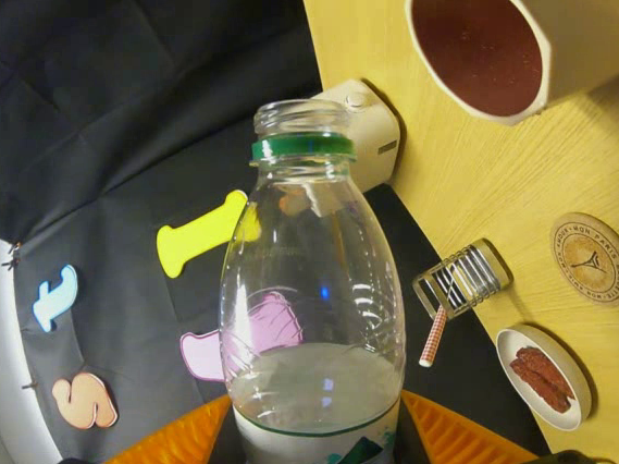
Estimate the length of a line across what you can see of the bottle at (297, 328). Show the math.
True size: about 5.8 cm
Opposite edges: (220, 328), (404, 328)
Size in pixels = 404 - 220 = 184 px
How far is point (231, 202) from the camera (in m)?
0.883
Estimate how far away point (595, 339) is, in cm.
29.7
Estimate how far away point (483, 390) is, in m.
0.580
